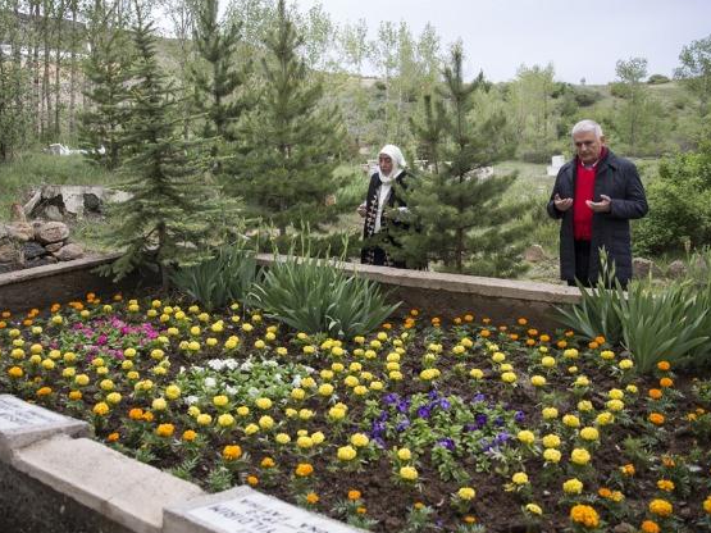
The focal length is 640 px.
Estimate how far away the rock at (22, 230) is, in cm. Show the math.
Endpoints: (7, 228), (34, 228)
Actual size ≈ 31.1 cm
Apparent size = 34 − 7 = 27 px
Distance from the camera = focal length × actual size / apparent size = 640 × 31.1 / 27 = 737.2 cm
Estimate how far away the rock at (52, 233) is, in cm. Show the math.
Endpoints: (35, 233), (69, 230)
Actual size ≈ 40.7 cm
Apparent size = √((69 − 35)² + (233 − 230)²) = 34 px
Distance from the camera = focal length × actual size / apparent size = 640 × 40.7 / 34 = 766.1 cm
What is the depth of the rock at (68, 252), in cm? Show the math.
Endpoints: (54, 256), (82, 248)
Actual size ≈ 34.1 cm
Apparent size = √((82 − 54)² + (256 − 248)²) = 29 px
Distance from the camera = focal length × actual size / apparent size = 640 × 34.1 / 29 = 752.6 cm
